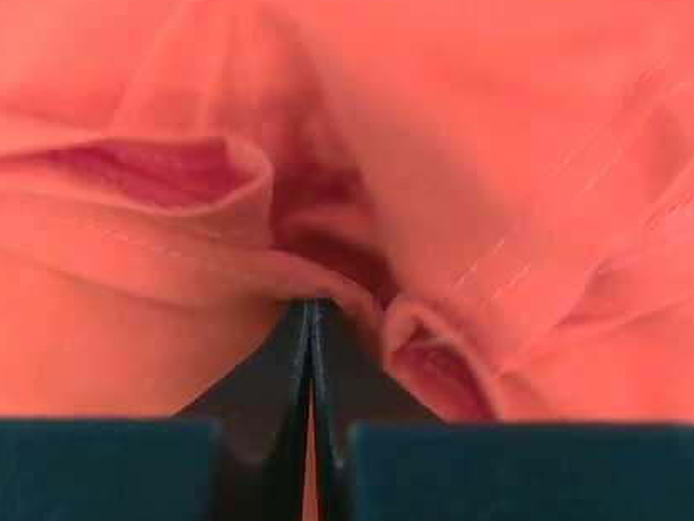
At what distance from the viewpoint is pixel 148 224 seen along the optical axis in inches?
5.50

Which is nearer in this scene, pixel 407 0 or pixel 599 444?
pixel 599 444

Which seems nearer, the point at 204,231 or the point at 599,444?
the point at 599,444

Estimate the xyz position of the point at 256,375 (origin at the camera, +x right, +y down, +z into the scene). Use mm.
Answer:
(-13, 17, 97)

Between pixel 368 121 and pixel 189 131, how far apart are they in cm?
3.9

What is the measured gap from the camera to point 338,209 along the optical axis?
142 mm

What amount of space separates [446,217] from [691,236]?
0.162 ft

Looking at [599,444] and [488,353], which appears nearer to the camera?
[599,444]

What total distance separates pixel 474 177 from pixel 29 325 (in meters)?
0.10

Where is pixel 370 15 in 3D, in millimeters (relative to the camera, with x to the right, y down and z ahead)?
(5, -50, 132)

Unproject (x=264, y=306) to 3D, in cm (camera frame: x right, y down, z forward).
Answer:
(-1.8, 1.0, 14.1)

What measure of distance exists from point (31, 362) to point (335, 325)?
0.248 feet

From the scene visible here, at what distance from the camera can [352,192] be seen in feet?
0.46

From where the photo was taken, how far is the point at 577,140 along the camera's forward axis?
13.3 cm

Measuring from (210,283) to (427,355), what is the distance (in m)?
0.05

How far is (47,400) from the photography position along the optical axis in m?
0.15

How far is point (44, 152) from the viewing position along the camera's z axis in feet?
0.46

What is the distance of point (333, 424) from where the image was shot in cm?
7.9

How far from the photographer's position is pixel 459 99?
132mm

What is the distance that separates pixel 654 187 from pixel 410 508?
4.68 inches

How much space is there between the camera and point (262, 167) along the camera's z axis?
135 mm
